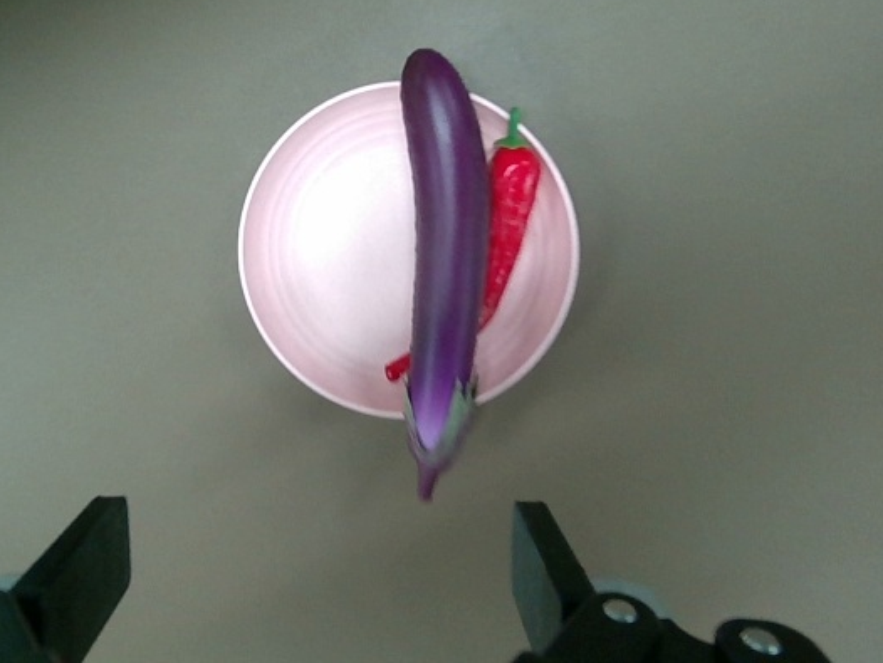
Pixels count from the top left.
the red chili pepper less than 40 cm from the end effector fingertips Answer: Yes
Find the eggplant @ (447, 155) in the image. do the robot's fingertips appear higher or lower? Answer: Lower
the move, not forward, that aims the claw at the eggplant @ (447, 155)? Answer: Right 5.2 cm, then up 10.4 cm
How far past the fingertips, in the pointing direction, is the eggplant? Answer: 17.3 cm
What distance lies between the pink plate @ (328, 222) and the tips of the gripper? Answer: 24.4 cm
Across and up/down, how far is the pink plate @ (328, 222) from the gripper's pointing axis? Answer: Left 1.2 cm, then up 6.9 cm
